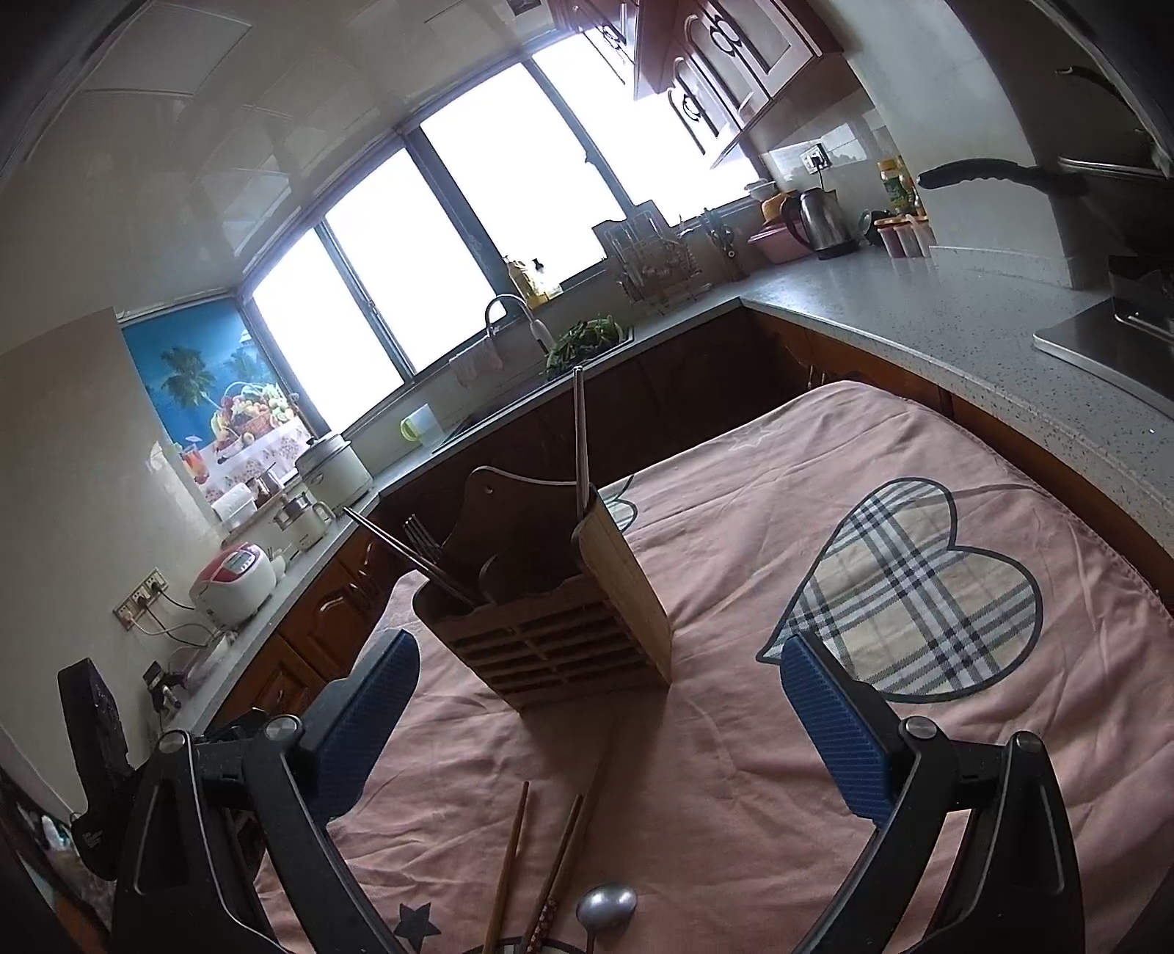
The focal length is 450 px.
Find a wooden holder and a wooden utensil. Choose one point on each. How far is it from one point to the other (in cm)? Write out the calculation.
Wooden holder: at (572, 621), depth: about 28.2 cm
Wooden utensil: at (515, 833), depth: about 24.1 cm
Gap in the image plane: about 15.2 cm
Depth gap = 28.2 - 24.1 = 4.1 cm
Straight-line distance = sqrt(gap in the image plane^2 + depth gap^2) = sqrt(15.2^2 + 4.1^2) = 15.7 cm
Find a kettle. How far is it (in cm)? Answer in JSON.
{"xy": [829, 236], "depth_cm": 103.7}
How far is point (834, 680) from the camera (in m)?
0.083
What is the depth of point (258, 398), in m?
1.851
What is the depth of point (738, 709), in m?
0.255
